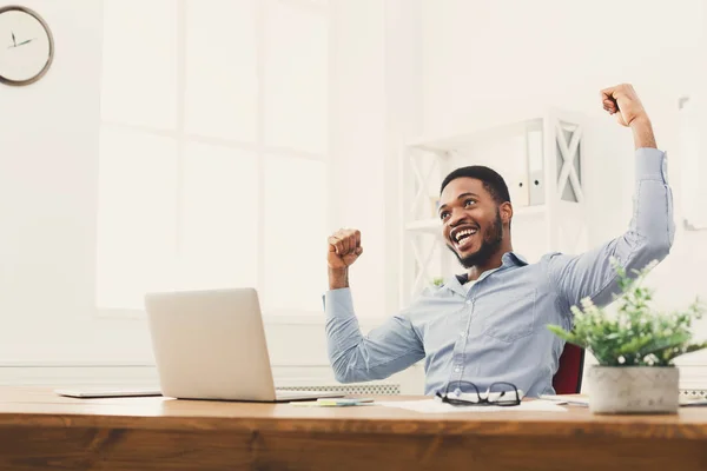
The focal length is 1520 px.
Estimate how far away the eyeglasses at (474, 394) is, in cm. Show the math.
Opposite edges: (435, 393), (522, 394)
Actual size ≈ 15.8 cm
Apparent size = √((522 − 435)² + (394 − 393)²) = 87 px
Depth = focal length × actual size ÷ apparent size = 1520 × 15.8 ÷ 87 = 276.0 cm
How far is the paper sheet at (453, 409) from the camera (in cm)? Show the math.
Opposite edges: (380, 405), (564, 406)
Actual size ≈ 33.0 cm
Apparent size = √((564 − 380)² + (406 − 405)²) = 184 px
Depth = focal length × actual size ÷ apparent size = 1520 × 33.0 ÷ 184 = 272.6 cm
